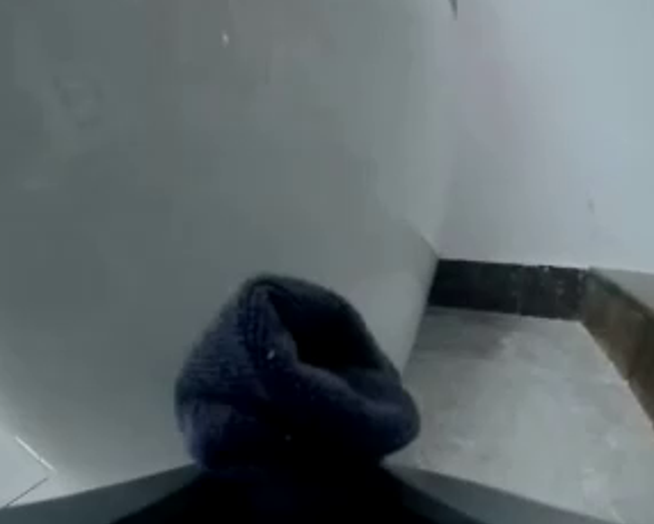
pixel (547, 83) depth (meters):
0.491
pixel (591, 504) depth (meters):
0.195
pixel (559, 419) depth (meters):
0.301
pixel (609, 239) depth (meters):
0.501
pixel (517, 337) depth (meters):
0.503
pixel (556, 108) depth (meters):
0.494
